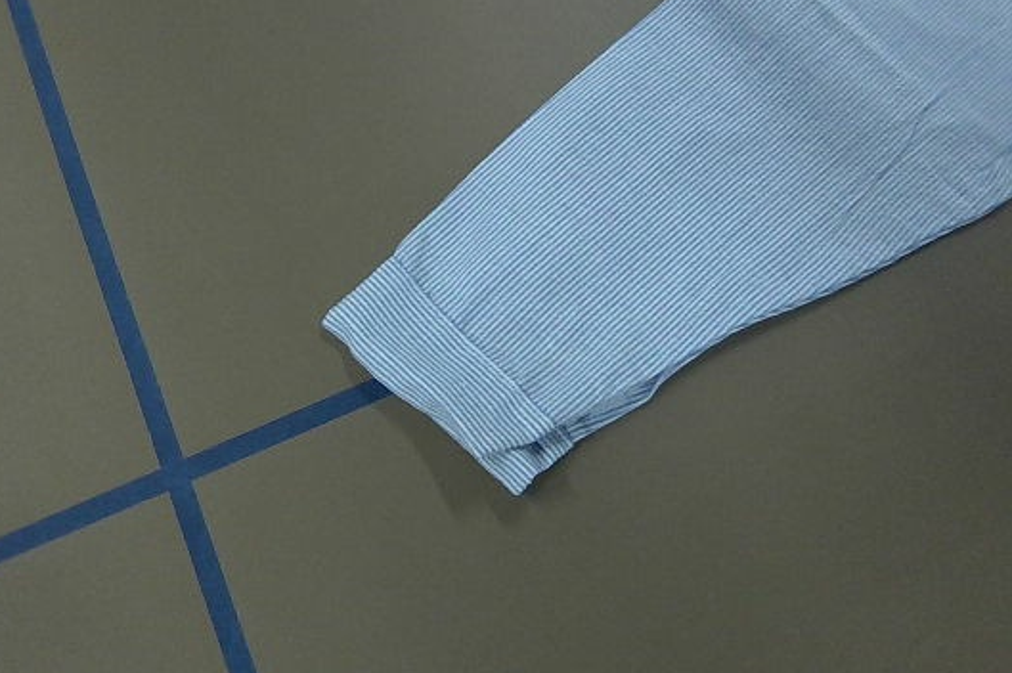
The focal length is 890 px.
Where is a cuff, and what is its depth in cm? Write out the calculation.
Pixel: (389, 322)
Opposite edges: (357, 289), (536, 475)
Apparent size = √((536 - 357)² + (475 - 289)²) = 258 px
Physical size ≈ 11.1 cm
Depth = focal length × physical size / apparent size = 890 × 11.1 / 258 = 38.3 cm
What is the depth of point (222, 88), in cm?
42.6
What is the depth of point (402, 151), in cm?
41.7
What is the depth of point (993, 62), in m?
0.431
